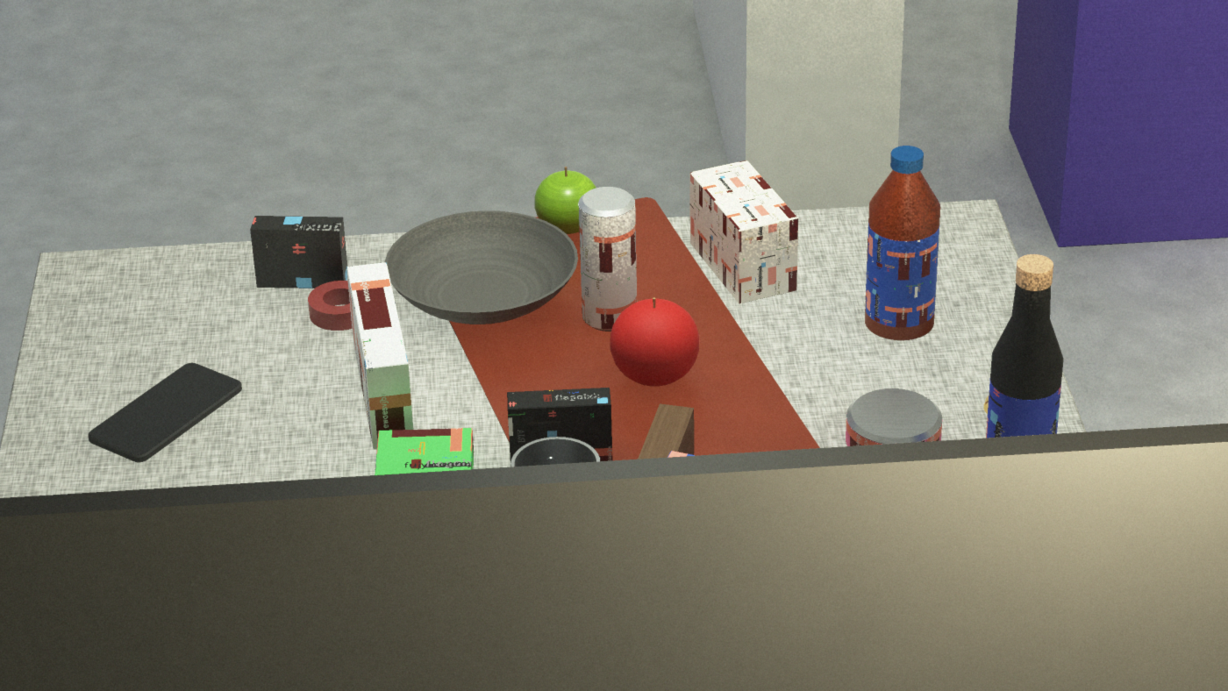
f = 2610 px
Need depth of the box at [744, 231] from the camera. A rough figure will do. Use a full sentence.
Looking through the camera, the box at [744, 231] is about 2.5m away.
Need depth of the point at [347, 218] from the camera. A rough figure will do. Use a full sentence.
Looking through the camera, the point at [347, 218] is about 4.4m away.
Need depth of the can at [892, 418] from the camera. A rough figure will do. Use a full sentence.
Looking through the camera, the can at [892, 418] is about 2.3m away.
Need depth of the point at [863, 195] from the camera. A rough figure will do. Use a full sentence.
Looking through the camera, the point at [863, 195] is about 4.2m away.
